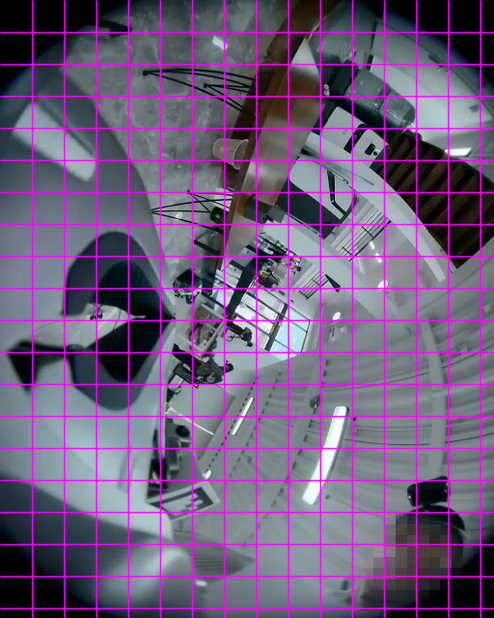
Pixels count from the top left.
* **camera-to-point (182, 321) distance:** 2.73 m
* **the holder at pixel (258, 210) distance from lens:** 0.54 m
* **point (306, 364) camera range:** 2.99 m
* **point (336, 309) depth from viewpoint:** 5.35 m
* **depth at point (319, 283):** 5.38 m
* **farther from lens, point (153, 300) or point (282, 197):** point (282, 197)
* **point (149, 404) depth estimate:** 0.06 m
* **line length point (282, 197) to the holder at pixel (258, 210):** 1.25 m
